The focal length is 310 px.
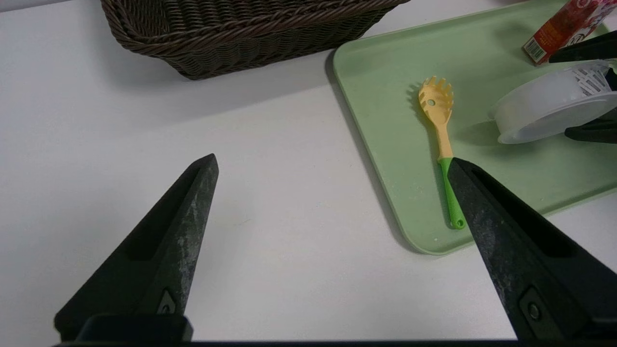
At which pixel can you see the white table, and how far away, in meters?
[270,193], 0.326 meters

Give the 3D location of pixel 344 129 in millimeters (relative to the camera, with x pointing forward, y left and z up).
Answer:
(356, -41, 53)

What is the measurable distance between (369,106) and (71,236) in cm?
34.1

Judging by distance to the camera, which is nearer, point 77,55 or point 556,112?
point 556,112

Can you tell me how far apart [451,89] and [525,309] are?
332 mm

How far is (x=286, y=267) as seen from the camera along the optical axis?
303mm

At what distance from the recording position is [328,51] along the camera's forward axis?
0.39 meters

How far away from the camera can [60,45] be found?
37.0 cm

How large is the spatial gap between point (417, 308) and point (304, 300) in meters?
0.11

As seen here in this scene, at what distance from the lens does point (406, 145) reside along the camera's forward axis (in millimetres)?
351

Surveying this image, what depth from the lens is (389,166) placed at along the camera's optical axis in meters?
0.34

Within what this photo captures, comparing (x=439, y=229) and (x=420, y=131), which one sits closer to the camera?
(x=439, y=229)

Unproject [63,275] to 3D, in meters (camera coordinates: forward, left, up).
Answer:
(0.288, 0.229, -0.094)

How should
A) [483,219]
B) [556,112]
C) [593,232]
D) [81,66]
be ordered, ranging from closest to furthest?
[483,219] → [556,112] → [593,232] → [81,66]

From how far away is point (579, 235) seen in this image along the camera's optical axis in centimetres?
33.1

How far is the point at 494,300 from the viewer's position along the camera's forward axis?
0.998ft

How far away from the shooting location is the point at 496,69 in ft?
1.29

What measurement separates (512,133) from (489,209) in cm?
27.0
